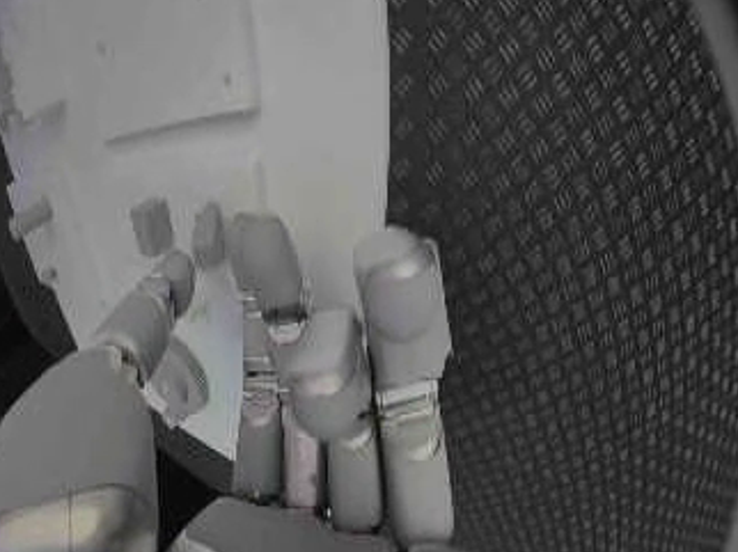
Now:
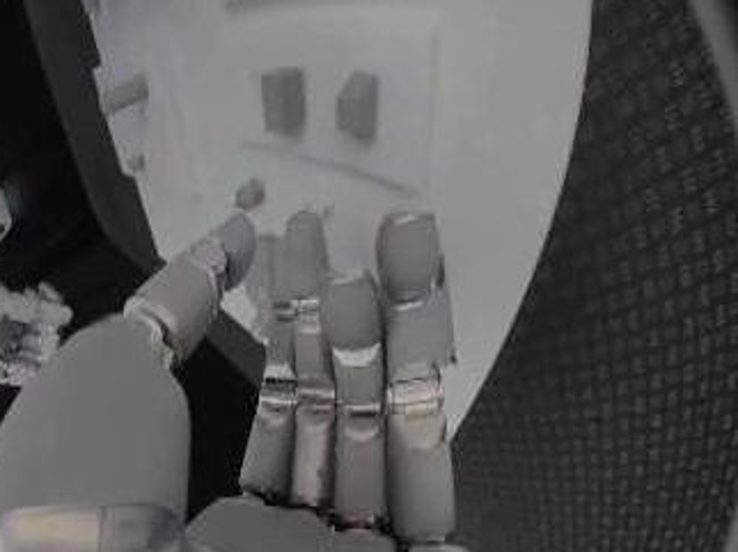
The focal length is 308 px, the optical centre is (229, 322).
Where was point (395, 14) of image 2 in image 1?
[229, 146]
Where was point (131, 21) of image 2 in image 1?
[35, 149]
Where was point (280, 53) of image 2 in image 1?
[148, 187]
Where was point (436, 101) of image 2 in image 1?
[269, 212]
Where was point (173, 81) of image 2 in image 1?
[71, 206]
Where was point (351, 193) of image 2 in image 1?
[218, 295]
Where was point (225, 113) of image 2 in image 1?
[115, 235]
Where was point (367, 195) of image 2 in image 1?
[231, 295]
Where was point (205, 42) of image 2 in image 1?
[93, 174]
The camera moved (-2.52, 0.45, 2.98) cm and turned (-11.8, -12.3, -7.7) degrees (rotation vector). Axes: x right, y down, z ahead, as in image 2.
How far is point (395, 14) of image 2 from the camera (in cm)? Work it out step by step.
Same point in image 1: (229, 146)
Lens distortion: too large to triangulate
Depth ≈ 8.3 cm
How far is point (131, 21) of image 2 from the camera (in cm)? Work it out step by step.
Same point in image 1: (35, 149)
Lens distortion: too large to triangulate
Depth ≈ 20.2 cm
